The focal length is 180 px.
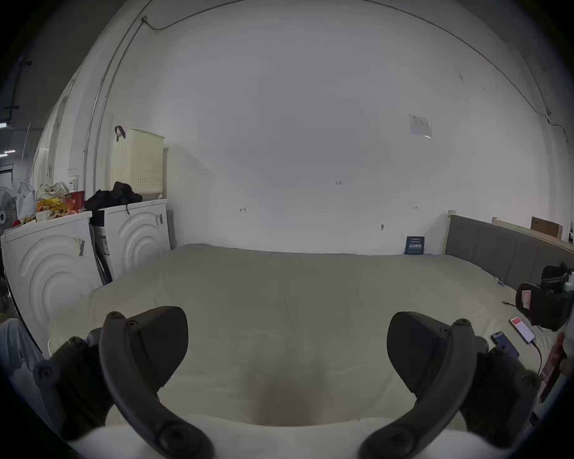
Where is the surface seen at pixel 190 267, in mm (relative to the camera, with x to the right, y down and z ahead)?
(-502, 199, 833)

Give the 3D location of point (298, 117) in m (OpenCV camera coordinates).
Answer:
(0.075, -0.754, 1.056)

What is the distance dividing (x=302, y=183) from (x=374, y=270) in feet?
2.28

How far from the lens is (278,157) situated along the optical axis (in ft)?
3.69

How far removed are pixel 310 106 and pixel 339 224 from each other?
0.84 m

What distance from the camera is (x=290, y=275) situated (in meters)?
0.82

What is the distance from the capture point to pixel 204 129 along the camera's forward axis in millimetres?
1129

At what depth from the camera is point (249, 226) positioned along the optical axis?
1233 mm

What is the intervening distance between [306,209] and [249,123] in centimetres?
73.3

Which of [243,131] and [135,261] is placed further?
[243,131]

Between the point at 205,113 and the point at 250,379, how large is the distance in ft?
5.16

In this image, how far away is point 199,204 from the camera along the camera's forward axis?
4.082 feet

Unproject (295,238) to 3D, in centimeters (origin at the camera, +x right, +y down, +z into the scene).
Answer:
(5.6, 6.5, 121.5)

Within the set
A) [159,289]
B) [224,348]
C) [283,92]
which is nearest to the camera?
[224,348]

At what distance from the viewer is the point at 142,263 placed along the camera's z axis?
35.30 inches

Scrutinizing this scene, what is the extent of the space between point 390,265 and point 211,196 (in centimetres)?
127.0

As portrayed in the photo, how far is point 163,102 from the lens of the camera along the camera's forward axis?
110.5cm

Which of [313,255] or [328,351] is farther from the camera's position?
[313,255]

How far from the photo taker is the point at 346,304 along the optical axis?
0.58 meters

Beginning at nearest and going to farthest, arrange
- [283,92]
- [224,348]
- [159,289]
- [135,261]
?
[224,348], [159,289], [135,261], [283,92]

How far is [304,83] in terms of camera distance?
99.3cm

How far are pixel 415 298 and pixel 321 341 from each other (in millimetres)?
441

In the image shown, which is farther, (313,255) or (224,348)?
(313,255)
